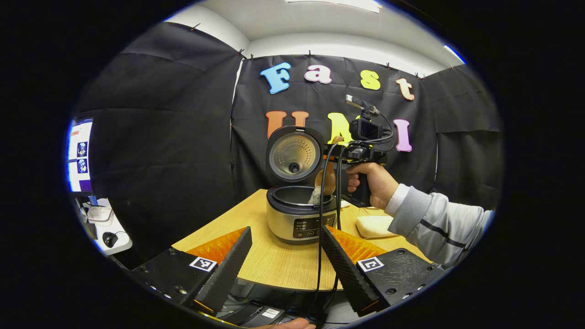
### For the spot at pixel [263, 165] and the spot at pixel [179, 188], which is farther from the camera?
Options: the spot at pixel [263, 165] | the spot at pixel [179, 188]
the spot at pixel [263, 165]

### depth check: the spot at pixel [263, 234] vs the spot at pixel [249, 93], which is farther
Options: the spot at pixel [249, 93] | the spot at pixel [263, 234]
the spot at pixel [249, 93]

### Using depth, how far is the spot at pixel [263, 165] from the spot at pixel [309, 179]?
Options: 247 mm | 119 mm | 511 mm | 1056 mm
511 mm

### I want to know how far the spot at pixel [265, 135] is from the camera.
Options: 515 mm | 991 mm
991 mm

### how far away is the spot at pixel [263, 234] from the spot at pixel [179, 188]
Options: 626 mm | 2489 mm | 1248 mm | 4965 mm
626 mm

### What's the distance from my viewpoint to the spot at pixel [309, 179]?
Options: 404 mm | 570 mm
570 mm

### need distance the spot at pixel [249, 93] to the spot at pixel [409, 116]
Options: 445 mm | 1281 mm | 755 mm
1281 mm

### How far does the camera sit from the spot at pixel [409, 116]?
Options: 498 mm | 807 mm | 307 mm
807 mm

